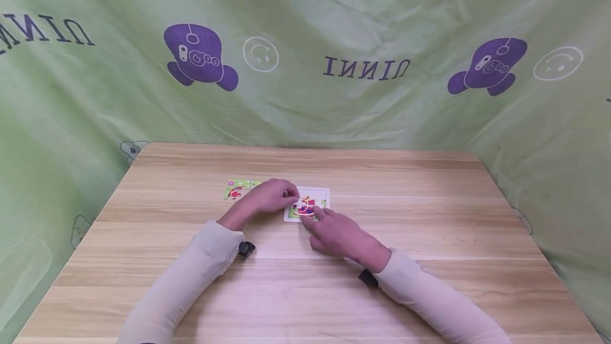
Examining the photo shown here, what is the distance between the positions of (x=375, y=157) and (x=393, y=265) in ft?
1.272

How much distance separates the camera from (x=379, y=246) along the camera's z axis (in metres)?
0.384

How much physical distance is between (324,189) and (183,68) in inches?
16.91

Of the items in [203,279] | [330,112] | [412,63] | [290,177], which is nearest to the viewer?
[203,279]

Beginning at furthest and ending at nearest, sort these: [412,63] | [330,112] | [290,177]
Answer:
1. [290,177]
2. [330,112]
3. [412,63]

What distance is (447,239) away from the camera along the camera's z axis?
508 mm

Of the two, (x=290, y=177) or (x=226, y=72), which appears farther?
(x=290, y=177)

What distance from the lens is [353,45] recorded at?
408 mm

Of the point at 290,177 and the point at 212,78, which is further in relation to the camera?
the point at 290,177

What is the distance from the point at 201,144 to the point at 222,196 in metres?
0.219

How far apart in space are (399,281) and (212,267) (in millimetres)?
307

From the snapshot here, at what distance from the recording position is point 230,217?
406 mm

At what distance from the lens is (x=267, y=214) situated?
21.40 inches

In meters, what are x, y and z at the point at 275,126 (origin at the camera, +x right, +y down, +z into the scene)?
(-0.083, -0.135, 0.588)

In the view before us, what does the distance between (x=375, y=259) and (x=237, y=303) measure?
0.264m

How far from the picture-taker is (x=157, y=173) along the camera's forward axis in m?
0.593

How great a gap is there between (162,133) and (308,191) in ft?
1.507

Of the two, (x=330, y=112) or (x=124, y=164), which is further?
(x=124, y=164)

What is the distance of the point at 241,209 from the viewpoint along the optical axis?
1.360 feet

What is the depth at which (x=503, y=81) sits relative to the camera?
0.509m

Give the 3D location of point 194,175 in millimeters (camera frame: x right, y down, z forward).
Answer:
(-298, 10, 591)

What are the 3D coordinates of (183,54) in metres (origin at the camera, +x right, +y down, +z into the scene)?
(-0.234, -0.249, 0.423)

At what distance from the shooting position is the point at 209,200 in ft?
1.791
